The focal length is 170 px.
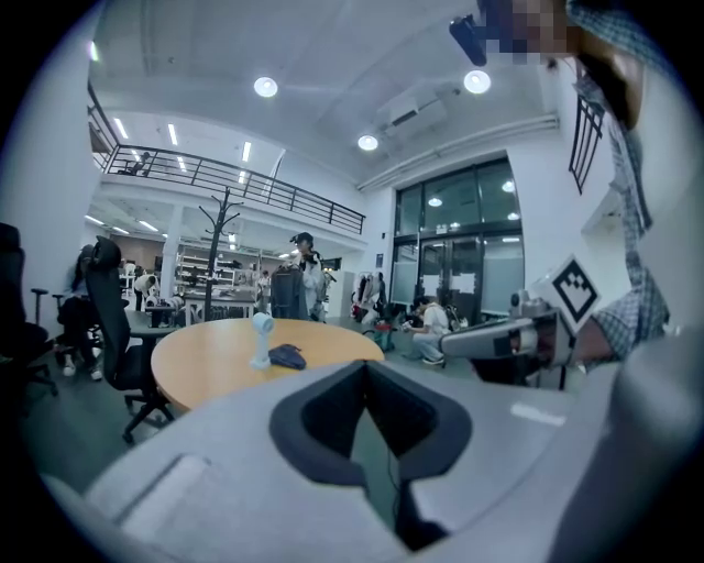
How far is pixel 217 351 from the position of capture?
0.467 m

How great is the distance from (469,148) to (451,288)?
3.310 metres

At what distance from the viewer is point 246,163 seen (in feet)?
13.464

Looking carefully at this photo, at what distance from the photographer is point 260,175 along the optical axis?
324.7 cm

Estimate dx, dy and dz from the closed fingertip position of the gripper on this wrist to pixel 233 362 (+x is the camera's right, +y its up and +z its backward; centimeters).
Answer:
(-40.8, -21.4, -32.0)

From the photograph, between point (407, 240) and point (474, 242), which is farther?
point (407, 240)

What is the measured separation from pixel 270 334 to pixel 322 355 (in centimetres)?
33.9

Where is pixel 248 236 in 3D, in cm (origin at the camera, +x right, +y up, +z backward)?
(-322.1, 126.8, -427.5)

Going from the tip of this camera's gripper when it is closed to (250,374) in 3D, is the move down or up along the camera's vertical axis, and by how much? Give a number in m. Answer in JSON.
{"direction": "down", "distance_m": 0.221}

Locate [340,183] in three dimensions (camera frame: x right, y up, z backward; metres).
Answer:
(-0.533, 3.016, -4.700)

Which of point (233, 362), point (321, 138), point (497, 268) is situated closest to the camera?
point (233, 362)

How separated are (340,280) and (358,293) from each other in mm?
682

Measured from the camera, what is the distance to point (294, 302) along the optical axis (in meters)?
1.623

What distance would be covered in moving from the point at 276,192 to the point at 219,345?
13.873ft

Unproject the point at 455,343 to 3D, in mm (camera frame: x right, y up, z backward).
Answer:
(103, -67, -152)

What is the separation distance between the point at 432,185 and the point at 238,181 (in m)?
4.955

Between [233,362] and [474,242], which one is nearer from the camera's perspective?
[233,362]

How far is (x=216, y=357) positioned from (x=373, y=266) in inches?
182.02

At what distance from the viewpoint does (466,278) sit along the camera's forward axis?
10.581 ft

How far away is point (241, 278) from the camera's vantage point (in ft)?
11.806

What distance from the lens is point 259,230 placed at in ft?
12.426

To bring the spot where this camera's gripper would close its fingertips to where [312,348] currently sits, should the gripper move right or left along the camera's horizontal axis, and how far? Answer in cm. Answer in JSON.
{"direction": "left", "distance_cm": 20.1}

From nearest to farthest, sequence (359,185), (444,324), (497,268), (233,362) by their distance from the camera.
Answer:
(233,362) < (444,324) < (497,268) < (359,185)

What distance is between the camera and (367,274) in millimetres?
4872

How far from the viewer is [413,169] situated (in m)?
3.881

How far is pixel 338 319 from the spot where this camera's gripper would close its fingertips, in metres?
4.543

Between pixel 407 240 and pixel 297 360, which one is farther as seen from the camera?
pixel 407 240
